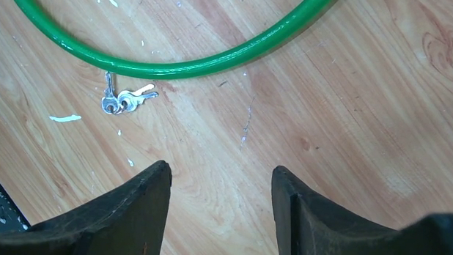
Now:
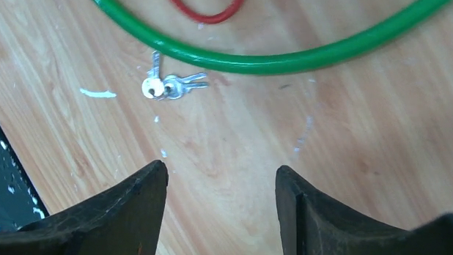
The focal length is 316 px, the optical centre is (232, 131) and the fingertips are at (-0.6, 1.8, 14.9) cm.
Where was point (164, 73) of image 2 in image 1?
[118, 89]
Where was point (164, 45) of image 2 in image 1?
[115, 64]
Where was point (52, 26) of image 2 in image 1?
[17, 64]
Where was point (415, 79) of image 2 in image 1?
[332, 58]
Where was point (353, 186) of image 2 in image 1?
[299, 163]
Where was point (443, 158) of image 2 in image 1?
[370, 123]
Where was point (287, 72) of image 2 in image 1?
[221, 70]
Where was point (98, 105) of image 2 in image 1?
[67, 129]
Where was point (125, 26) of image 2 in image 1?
[78, 54]
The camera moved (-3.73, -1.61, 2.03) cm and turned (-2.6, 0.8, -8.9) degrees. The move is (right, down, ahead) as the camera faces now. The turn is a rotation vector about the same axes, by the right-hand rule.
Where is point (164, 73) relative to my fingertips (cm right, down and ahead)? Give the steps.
In image 1: (118, 89)
Lens distortion: small
With the camera's turn undone = (118, 89) rotated by (2.6, -0.8, 8.9) degrees = (121, 56)
Shift in x = 121 - 164 = -43 px
Pixels from centre = 121 - 232 = -111 px
Depth = (focal length · move right - pixels from centre · move ahead) / shift = (316 · (-3.73) - (-111) · 2.03) / (-43) = (-1178.68 - (-225.33)) / (-43) = -953.35 / (-43) = 22.2 cm
Right of the camera = (x - centre x) · depth / focal length = (164 - 232) · 22.2 / 316 = -4.8 cm
Down from the camera = (y - centre y) · depth / focal length = (73 - 131) · 22.2 / 316 = -4.1 cm
Offset = (right, down, depth) - fingertips = (-4.8, -4.1, 22.2) - (-0.6, 1.8, 14.9) = (-4.2, -5.9, 7.3) cm
Between the fingers? no
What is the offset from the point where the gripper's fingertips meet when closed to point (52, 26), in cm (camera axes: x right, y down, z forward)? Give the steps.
In image 1: (17, 64)
Lens distortion: small
With the camera's turn undone = (17, 64) rotated by (2.6, -0.8, 8.9) degrees = (22, 14)
Shift in x = 22 - 52 = -30 px
Pixels from centre = 22 - 232 = -210 px
Depth = (focal length · move right - pixels from centre · move ahead) / shift = (316 · (-3.73) - (-210) · 2.03) / (-30) = (-1178.68 - (-426.3)) / (-30) = -752.38 / (-30) = 25.1 cm
Right of the camera ≈ -14.5 cm
Down from the camera ≈ -8.4 cm
Offset = (right, down, depth) - fingertips = (-14.5, -8.4, 25.1) - (-0.6, 1.8, 14.9) = (-13.9, -10.2, 10.2) cm
Between the fingers? no
